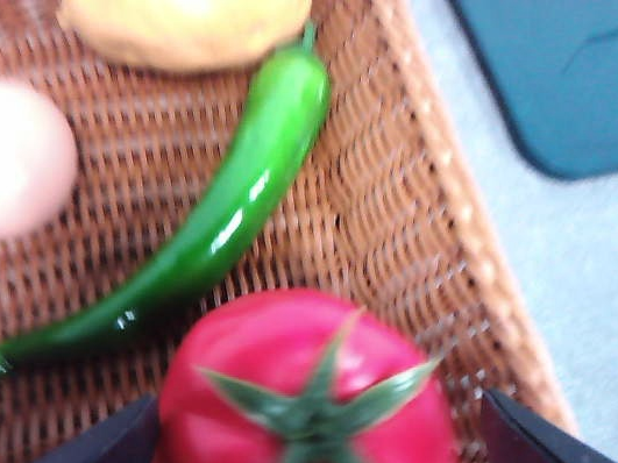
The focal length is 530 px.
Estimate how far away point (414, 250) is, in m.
0.184
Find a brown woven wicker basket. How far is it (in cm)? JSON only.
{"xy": [378, 226], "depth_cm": 20.0}
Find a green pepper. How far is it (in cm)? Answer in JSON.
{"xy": [281, 122], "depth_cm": 19.9}
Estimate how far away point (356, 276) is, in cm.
21.2
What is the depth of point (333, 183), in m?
0.224
